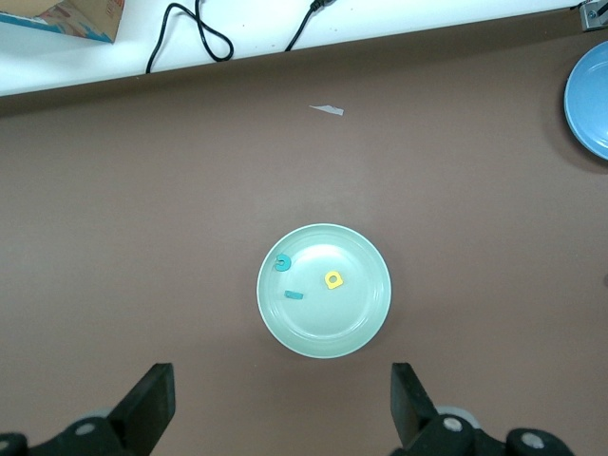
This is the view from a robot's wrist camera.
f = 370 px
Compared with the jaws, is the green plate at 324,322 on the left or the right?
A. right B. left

A

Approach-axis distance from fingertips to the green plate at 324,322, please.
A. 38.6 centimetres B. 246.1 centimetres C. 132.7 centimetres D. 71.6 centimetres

A

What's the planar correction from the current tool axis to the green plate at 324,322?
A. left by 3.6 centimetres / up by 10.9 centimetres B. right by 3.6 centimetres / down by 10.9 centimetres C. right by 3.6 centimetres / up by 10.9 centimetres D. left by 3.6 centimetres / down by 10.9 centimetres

B

